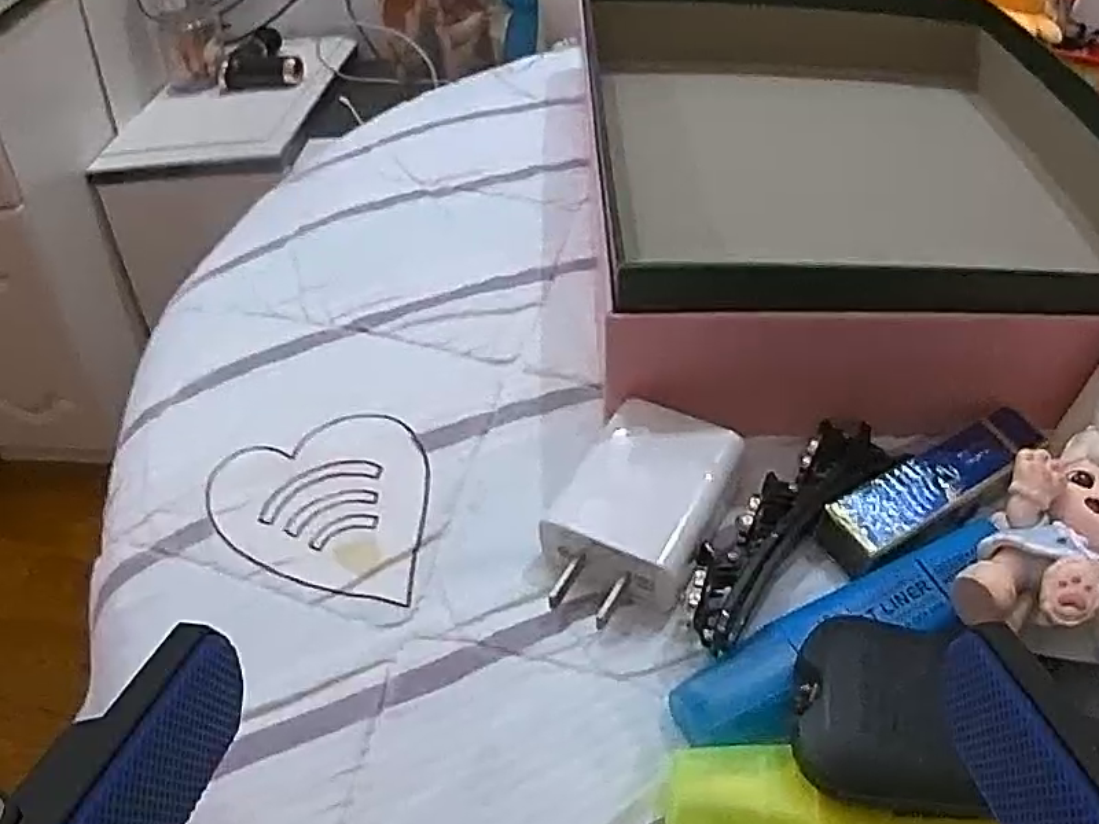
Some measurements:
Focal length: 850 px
The black hair clip stays put; if you carried the white quilted cover seen at (x=355, y=692) there, would you move it right or left across the image? Right.
How must the blue highlighter seen at (x=754, y=683) translate in the camera frame (left/right, up/down, forward/back) to arrive where the black hair clip seen at (x=761, y=555) is? Measure in inches. 0.2 in to the right / 0.9 in up / 1.0 in forward.
State which way the pink box seen at (x=824, y=360) must move sideways for it to be horizontally centred in the photo. Left.
The yellow highlighter seen at (x=785, y=806) won't move. To reach it, does the pink box seen at (x=824, y=360) go up or down in the image? Down.
